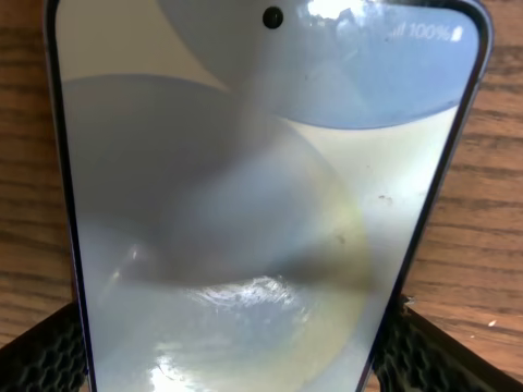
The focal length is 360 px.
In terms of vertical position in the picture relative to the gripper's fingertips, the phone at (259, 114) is further up.
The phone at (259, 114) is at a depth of 63 millimeters.
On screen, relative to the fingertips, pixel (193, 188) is higher.
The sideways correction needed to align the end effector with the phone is 8 millimeters right.
